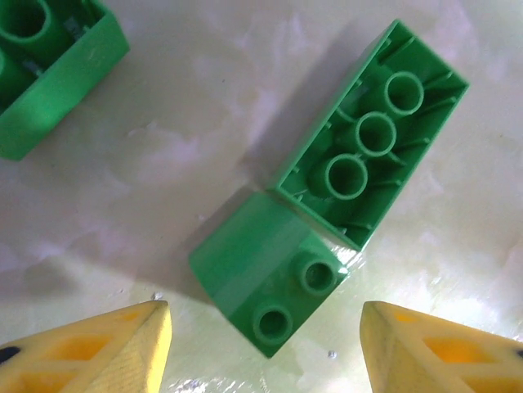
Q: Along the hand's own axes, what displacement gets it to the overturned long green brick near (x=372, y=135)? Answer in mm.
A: Right 33mm, up 40mm, forward 30mm.
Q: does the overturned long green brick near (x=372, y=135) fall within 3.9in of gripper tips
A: Yep.
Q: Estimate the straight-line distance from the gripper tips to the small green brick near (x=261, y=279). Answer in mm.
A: 15mm.
